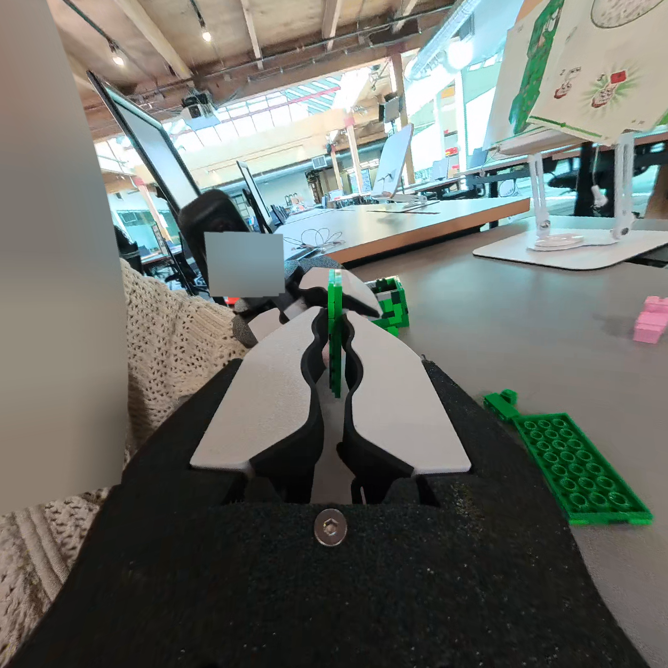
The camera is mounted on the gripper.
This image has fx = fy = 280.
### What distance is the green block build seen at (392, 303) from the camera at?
342 millimeters

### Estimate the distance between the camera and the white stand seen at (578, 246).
425 millimeters

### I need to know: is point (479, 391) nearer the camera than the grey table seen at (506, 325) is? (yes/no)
yes

